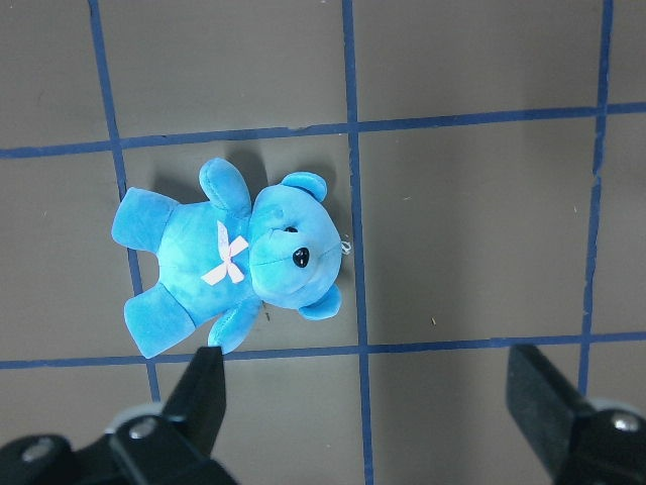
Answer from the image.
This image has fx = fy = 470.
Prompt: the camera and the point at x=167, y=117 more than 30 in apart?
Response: No.

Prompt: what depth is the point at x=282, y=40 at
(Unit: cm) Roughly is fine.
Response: Around 45 cm.

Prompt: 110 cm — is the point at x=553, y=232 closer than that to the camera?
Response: Yes.

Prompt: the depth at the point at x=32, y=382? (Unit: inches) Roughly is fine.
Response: Roughly 20 in.

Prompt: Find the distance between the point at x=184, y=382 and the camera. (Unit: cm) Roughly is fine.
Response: Maybe 12 cm.

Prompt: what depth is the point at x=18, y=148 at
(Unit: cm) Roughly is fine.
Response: That's 47 cm.

